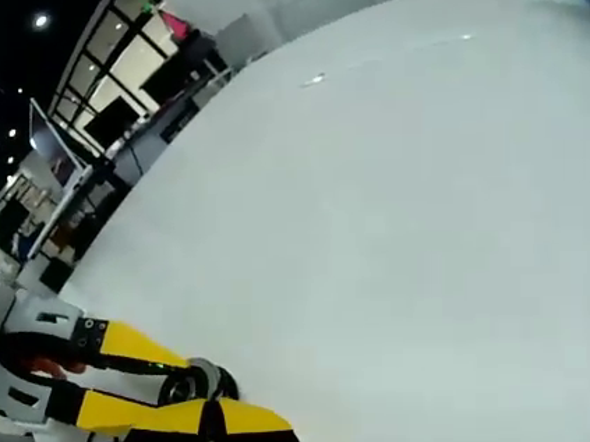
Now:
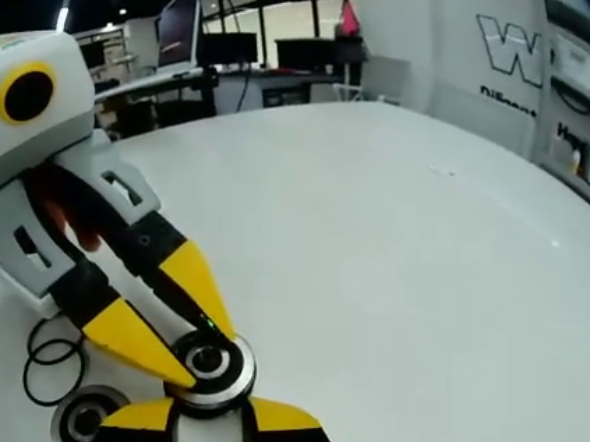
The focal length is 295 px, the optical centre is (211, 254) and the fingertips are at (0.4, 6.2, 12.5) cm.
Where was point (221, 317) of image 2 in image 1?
[166, 356]
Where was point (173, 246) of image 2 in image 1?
[102, 332]
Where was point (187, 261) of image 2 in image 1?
[119, 335]
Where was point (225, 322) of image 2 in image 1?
[172, 357]
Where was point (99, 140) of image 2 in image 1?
[22, 297]
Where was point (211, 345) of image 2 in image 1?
[177, 380]
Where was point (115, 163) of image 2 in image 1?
[40, 305]
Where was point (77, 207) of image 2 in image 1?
[45, 350]
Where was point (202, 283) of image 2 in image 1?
[139, 343]
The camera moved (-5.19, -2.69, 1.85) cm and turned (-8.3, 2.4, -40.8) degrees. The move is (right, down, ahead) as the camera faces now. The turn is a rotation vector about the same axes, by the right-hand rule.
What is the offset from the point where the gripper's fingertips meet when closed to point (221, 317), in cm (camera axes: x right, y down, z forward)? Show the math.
In image 1: (166, 356)
Lens distortion: small
With the camera's turn undone = (166, 356) rotated by (8.3, -2.4, 40.8) degrees = (115, 258)
Parallax in x = 115 - 221 = -106 px
Pixels from centre = 115 - 211 = -96 px
Depth = (focal length * move right - pixels from centre * move ahead) / parallax = (295 * (-5.19) - (-96) * 1.85) / (-106) = (-1531.05 - (-177.6)) / (-106) = -1353.45 / (-106) = 12.8 cm
Right of the camera = (x - centre x) * depth / focal length = (221 - 211) * 12.8 / 295 = 0.4 cm
Down from the camera = (y - centre y) * depth / focal length = (317 - 254) * 12.8 / 295 = 2.7 cm
Offset = (right, down, depth) - fingertips = (0.4, 2.7, 12.8) - (0.4, 6.2, 12.5) = (0.0, -3.5, 0.3) cm
Between the fingers? no
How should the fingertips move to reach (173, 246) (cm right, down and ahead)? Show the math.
In image 1: (102, 332)
Lens distortion: too large to triangulate
Depth by eye ≈ 13.6 cm
Right of the camera = (x - centre x) * depth / focal length = (173 - 211) * 13.6 / 295 = -1.8 cm
Down from the camera = (y - centre y) * depth / focal length = (246 - 254) * 13.6 / 295 = -0.4 cm
Offset = (right, down, depth) - fingertips = (-1.8, -0.4, 13.6) - (0.4, 6.2, 12.5) = (-2.2, -6.6, 1.1) cm
Between the fingers? no
